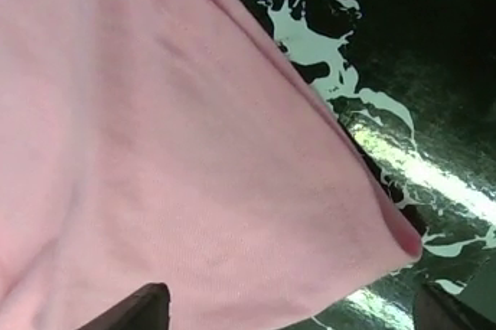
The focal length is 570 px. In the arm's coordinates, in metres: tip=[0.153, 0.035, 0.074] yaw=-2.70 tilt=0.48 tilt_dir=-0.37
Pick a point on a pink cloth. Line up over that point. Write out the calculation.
Pink cloth: at (68, 126)
Where the gripper would land: (354, 191)
Offset right in the picture ≈ -0.120 m
Offset up in the picture ≈ 0.013 m
Picture right, in the arm's axes = (cos(yaw), sin(yaw)) = (cos(-2.70), sin(-2.70)) = (-0.904, -0.427)
Picture up, in the arm's axes = (-sin(yaw), cos(yaw)) = (0.427, -0.904)
Move = offset right * picture right + offset up * picture up = -0.120 * (-0.904, -0.427) + 0.013 * (0.427, -0.904) = (0.114, 0.039) m
Goal = tip + move = (0.153, 0.035) + (0.114, 0.039) = (0.267, 0.074) m
Distance to move = sqrt(0.114^2 + 0.039^2) = 0.120 m
Already lined up (within 0.02 m)? 0.120 >= 0.02, so no
